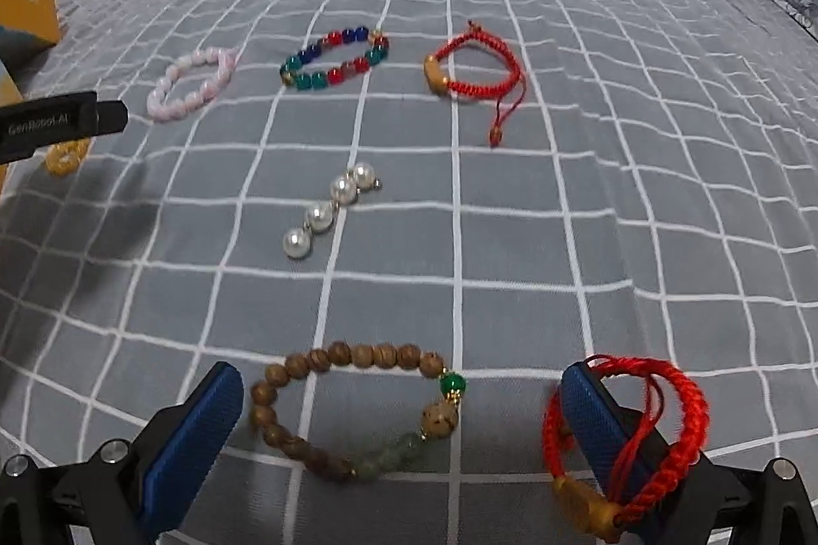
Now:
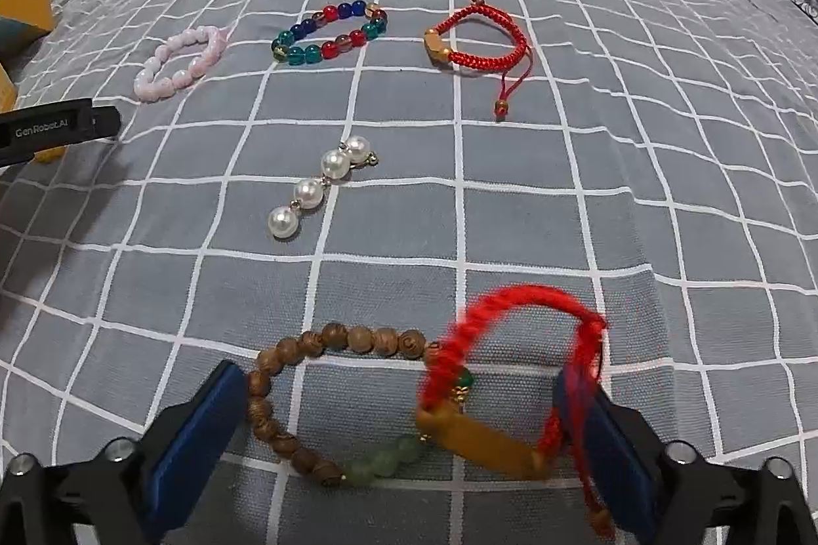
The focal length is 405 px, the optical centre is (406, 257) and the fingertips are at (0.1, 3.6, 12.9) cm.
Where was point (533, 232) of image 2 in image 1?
[524, 252]
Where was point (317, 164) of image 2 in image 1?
[326, 189]
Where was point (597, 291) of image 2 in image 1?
[582, 305]
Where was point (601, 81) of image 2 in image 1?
[590, 106]
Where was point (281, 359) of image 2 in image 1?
[289, 372]
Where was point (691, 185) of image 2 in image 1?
[673, 204]
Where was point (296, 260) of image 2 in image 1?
[308, 277]
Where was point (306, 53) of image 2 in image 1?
[312, 79]
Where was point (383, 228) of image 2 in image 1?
[387, 249]
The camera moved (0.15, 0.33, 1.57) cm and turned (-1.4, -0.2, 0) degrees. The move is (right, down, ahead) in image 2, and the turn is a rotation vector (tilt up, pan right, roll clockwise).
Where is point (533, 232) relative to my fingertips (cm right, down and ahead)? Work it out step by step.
Match in image 1: (524, 252)
Lens distortion: too large to triangulate
Depth ≈ 14.3 cm
Right of the camera ≈ 4.7 cm
Down from the camera ≈ -0.9 cm
Offset = (right, down, depth) - fingertips = (4.7, -0.9, 14.3) - (0.1, 3.6, 12.9) = (4.6, -4.5, 1.4) cm
Is that point where the fingertips would close? no
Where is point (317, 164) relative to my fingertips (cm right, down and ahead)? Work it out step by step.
Match in image 1: (326, 189)
Lens distortion: too large to triangulate
Depth ≈ 16.4 cm
Right of the camera ≈ -3.7 cm
Down from the camera ≈ -3.9 cm
Offset = (right, down, depth) - fingertips = (-3.7, -3.9, 16.4) - (0.1, 3.6, 12.9) = (-3.8, -7.5, 3.5) cm
Is that point where the fingertips would close? no
